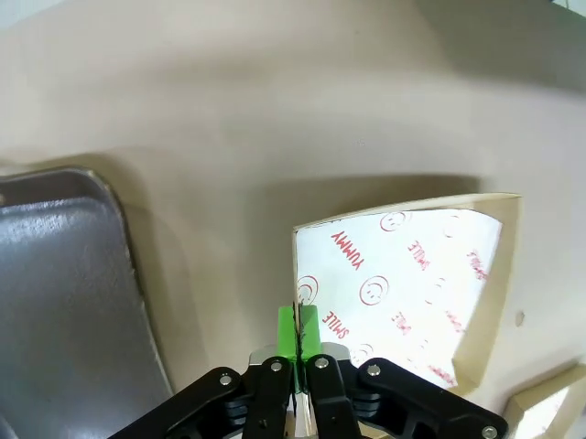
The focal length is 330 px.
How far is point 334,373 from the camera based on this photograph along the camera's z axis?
0.097 m

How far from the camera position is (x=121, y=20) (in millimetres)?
137

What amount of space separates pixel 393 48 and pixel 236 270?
146mm

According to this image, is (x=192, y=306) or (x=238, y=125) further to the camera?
(x=192, y=306)

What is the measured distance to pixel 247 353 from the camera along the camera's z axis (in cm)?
19.6

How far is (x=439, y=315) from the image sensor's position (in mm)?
184

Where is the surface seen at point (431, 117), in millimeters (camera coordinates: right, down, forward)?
(75, -57, 161)

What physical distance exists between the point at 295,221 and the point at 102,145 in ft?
0.372

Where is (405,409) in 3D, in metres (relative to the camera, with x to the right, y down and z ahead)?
(0.034, 0.055, 0.085)

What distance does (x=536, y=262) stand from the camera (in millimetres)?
192

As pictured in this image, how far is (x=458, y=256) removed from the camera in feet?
0.571

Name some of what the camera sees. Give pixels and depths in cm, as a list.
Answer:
- card box (495, 274): 17.4 cm

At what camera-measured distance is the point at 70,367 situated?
0.192 metres

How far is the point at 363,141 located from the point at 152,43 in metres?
0.122

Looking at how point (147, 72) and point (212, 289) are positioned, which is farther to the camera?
point (212, 289)

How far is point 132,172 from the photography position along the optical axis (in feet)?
0.527

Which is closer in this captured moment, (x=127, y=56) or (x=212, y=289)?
(x=127, y=56)

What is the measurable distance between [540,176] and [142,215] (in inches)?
9.70
